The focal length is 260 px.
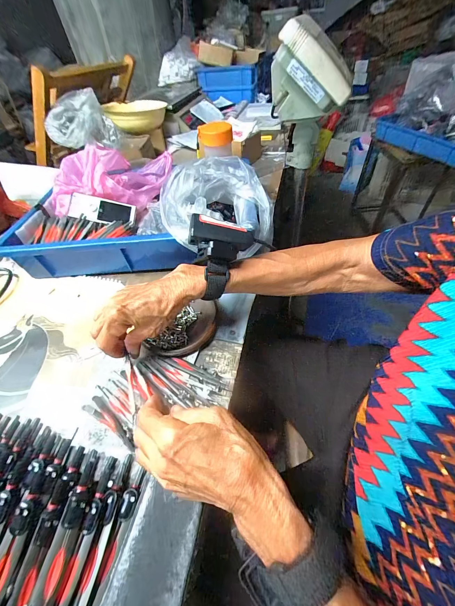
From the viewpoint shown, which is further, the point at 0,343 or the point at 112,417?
the point at 0,343

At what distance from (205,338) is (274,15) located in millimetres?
2400

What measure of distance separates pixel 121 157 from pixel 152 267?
29.8cm

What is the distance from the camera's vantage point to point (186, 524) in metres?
0.218

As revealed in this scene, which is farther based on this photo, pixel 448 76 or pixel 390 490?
pixel 448 76

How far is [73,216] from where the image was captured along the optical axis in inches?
19.59

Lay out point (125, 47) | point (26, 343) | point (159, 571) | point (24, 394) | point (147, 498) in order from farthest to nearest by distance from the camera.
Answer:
1. point (125, 47)
2. point (26, 343)
3. point (24, 394)
4. point (147, 498)
5. point (159, 571)

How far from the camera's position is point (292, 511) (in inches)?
6.51

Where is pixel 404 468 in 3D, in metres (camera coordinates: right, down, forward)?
(0.154, 0.145, 0.224)

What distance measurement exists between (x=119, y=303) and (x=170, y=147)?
0.787m

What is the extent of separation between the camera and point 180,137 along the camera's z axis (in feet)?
2.794

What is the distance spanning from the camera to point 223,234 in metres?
0.411

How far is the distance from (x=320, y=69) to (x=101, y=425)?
633 millimetres

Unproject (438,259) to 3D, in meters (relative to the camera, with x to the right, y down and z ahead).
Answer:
(0.172, -0.036, 0.209)

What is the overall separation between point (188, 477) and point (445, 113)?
5.162 feet

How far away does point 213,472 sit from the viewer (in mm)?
173

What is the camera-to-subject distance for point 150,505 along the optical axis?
0.749 ft

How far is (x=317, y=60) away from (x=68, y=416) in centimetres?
64.8

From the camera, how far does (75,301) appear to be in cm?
42.4

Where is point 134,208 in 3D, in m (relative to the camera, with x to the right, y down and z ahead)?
(-0.195, -0.198, 0.535)

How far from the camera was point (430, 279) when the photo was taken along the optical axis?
0.225m

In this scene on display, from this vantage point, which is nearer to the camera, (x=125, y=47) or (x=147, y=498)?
(x=147, y=498)

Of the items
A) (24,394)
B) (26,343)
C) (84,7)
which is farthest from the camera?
(84,7)
